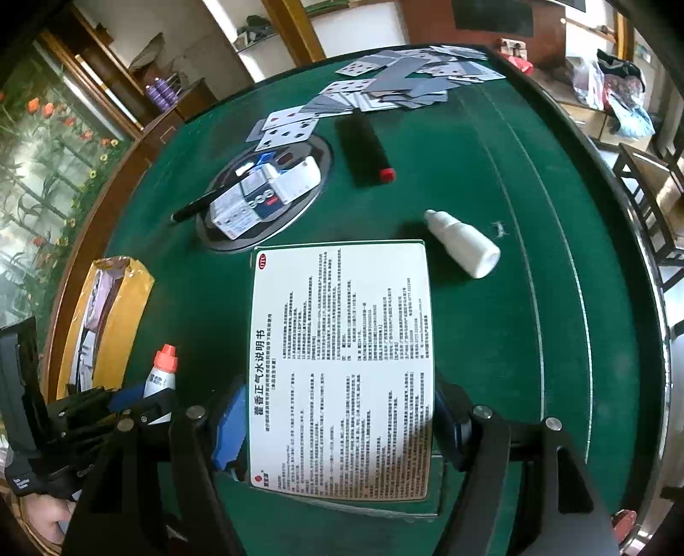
Which is farther out, the surface at column 202, row 104 or the surface at column 171, row 362? Answer in a sentence.
Comparing the surface at column 202, row 104 with the surface at column 171, row 362, the object at greater depth is the surface at column 202, row 104.
Find the distance between the surface at column 253, row 453 and the camera. Answer in a sentence.
The camera sees the surface at column 253, row 453 at a depth of 8.2 centimetres.
I want to know how far the surface at column 204, row 304 is from the camera. Answer in a sentence.
Along the camera's viewing axis, the surface at column 204, row 304 is 24.0 centimetres out.
